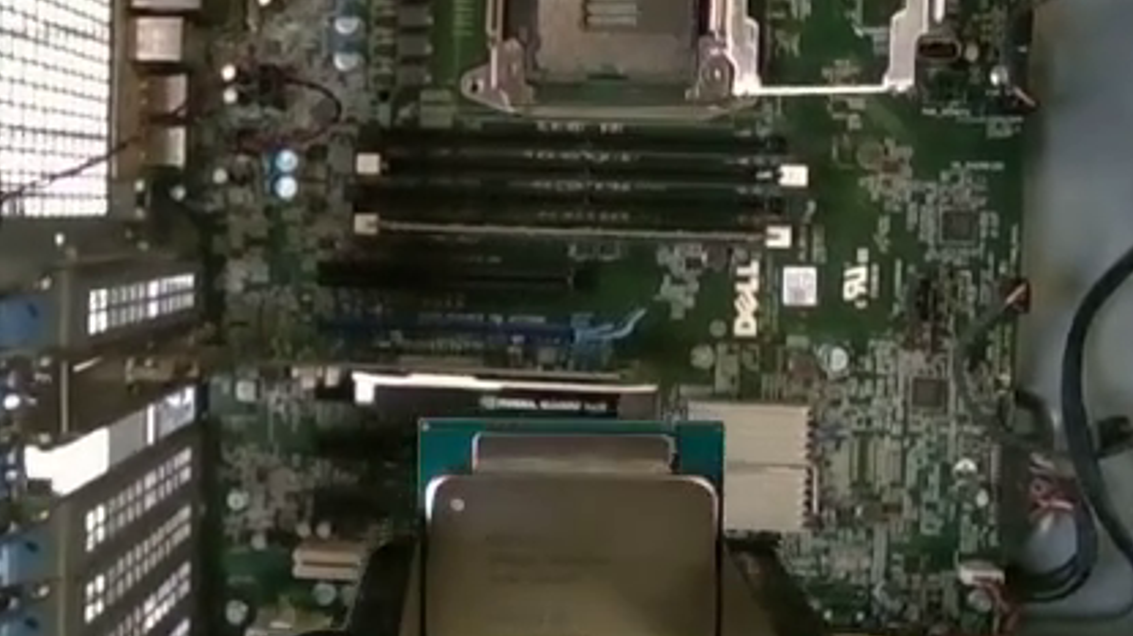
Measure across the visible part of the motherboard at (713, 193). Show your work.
True size ≈ 30.3 cm
Endpoints: (151, 193), (1019, 193)
Size in pixels = 1019 − 151 = 868 px
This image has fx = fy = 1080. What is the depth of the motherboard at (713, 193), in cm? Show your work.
Depth = focal length × true size ÷ size in pixels = 1080 × 30.3 ÷ 868 = 37.7 cm
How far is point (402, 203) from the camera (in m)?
0.376
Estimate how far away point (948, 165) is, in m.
0.374
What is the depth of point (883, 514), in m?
0.379
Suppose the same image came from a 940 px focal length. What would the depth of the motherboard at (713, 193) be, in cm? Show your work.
Depth = focal length × true size ÷ size in pixels = 940 × 30.3 ÷ 868 = 32.8 cm
